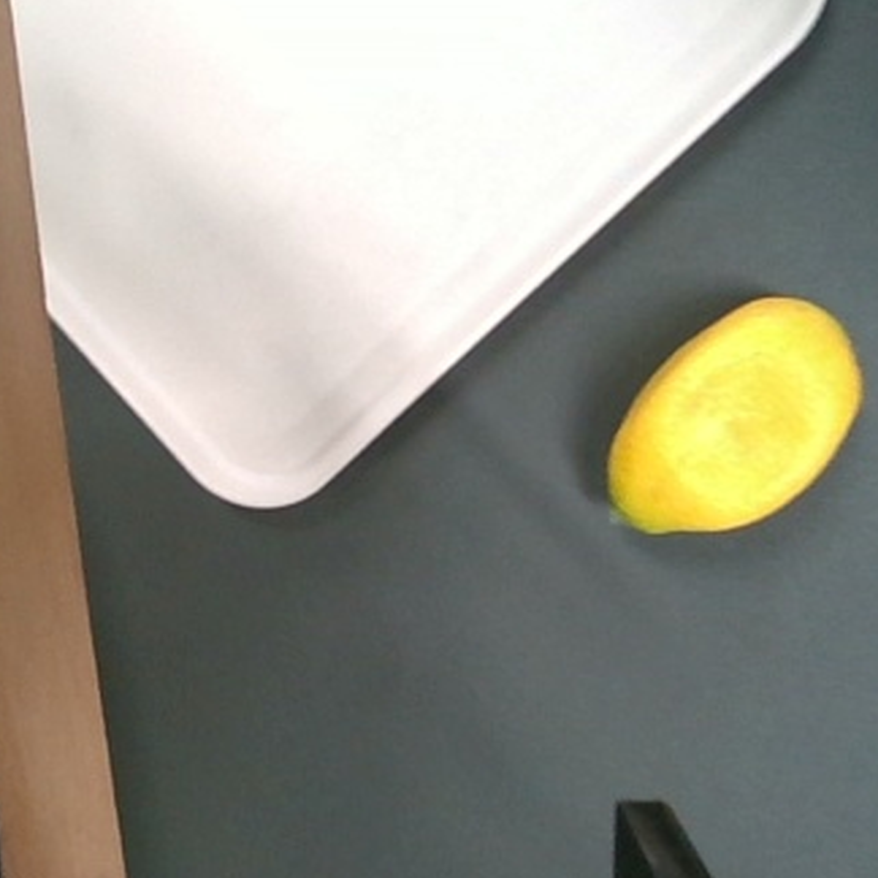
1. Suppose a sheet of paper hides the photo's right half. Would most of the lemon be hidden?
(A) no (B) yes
B
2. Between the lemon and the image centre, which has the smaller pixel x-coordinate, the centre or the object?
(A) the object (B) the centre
B
